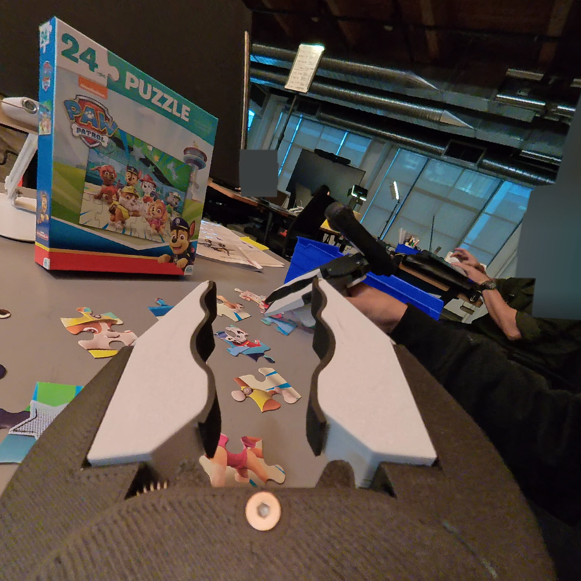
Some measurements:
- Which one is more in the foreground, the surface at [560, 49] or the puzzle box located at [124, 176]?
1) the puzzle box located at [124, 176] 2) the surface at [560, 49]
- 1
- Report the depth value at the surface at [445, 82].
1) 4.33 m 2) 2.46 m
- 1
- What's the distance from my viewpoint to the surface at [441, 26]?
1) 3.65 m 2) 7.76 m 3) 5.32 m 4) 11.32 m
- 1
